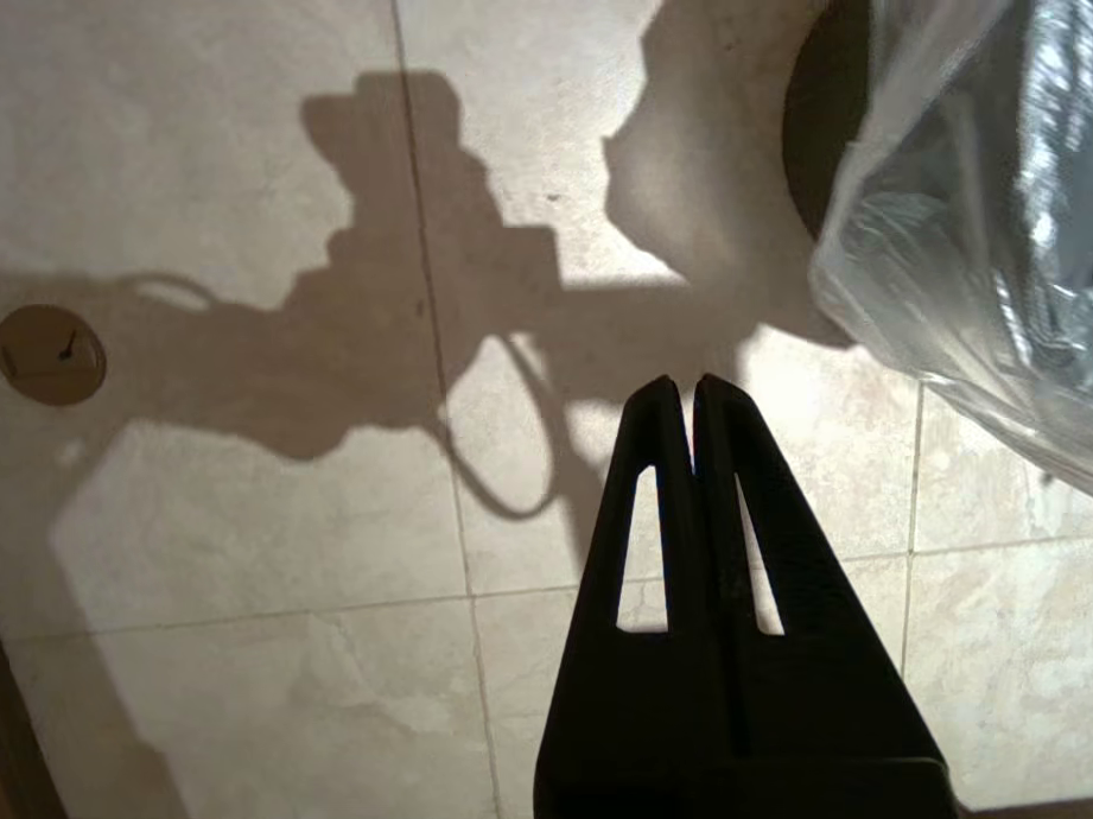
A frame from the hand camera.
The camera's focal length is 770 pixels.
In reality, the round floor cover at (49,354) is 60 mm wide.
